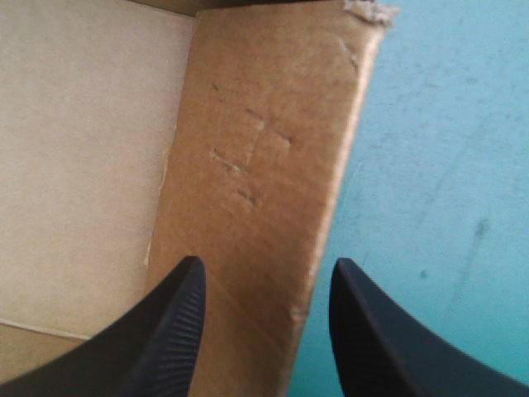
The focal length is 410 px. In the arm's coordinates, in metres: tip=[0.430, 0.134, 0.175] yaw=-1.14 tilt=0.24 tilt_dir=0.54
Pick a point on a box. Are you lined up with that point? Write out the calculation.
Box: pixel (107, 202)
Where the gripper would land: (269, 222)
Error right in the image ~ -0.081 m
Error up in the image ~ 0.008 m
Image right, in the arm's axes = (cos(yaw), sin(yaw)) = (cos(-1.14), sin(-1.14)) = (0.418, -0.909)
Image up, in the arm's axes = (-sin(yaw), cos(yaw)) = (0.909, 0.418)
Move = error right * image right + error up * image up = -0.081 * (0.418, -0.909) + 0.008 * (0.909, 0.418) = (-0.027, 0.077) m
Target = tip + move = (0.430, 0.134) + (-0.027, 0.077) = (0.403, 0.211) m
Length of the move = sqrt((-0.027)**2 + 0.077**2) = 0.082 m
Lined up (within 0.02 m)? 0.082 >= 0.02, so no
